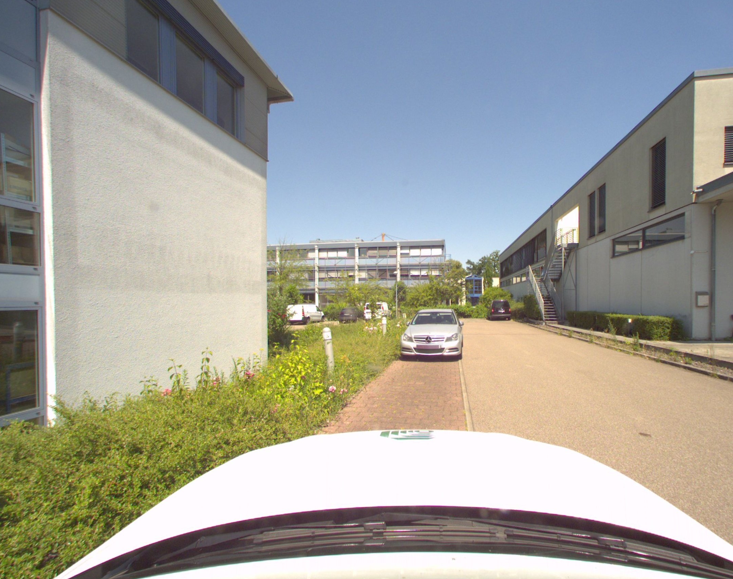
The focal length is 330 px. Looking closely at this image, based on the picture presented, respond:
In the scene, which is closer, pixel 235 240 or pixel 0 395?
pixel 0 395

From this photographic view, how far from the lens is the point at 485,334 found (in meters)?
16.5

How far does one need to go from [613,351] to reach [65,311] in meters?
13.5

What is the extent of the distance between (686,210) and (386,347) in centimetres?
1176

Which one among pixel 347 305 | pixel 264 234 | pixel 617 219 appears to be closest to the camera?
pixel 264 234

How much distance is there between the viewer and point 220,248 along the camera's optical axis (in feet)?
31.1

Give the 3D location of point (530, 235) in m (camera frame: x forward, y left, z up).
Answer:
(33.38, -17.43, 5.65)

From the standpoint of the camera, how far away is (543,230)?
2873cm

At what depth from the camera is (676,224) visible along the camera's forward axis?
13362mm

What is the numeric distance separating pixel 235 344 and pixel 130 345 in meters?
3.06

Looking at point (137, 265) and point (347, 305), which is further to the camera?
point (347, 305)

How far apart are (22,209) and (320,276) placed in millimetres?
43529

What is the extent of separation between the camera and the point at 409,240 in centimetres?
4771

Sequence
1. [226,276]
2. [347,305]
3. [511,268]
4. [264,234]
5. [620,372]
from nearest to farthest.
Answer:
[620,372] < [226,276] < [264,234] < [347,305] < [511,268]

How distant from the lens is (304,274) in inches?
1720

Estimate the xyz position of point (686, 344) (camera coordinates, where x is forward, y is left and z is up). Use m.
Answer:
(9.34, -10.17, -1.71)

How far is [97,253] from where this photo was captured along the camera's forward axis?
258 inches

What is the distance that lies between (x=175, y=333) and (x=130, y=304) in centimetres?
121

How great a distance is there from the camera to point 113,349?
265 inches

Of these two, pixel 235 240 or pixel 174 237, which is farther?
pixel 235 240

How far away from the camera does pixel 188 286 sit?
838cm

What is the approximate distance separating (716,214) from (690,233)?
34.7 inches

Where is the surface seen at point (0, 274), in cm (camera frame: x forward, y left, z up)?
(548, 529, 20)
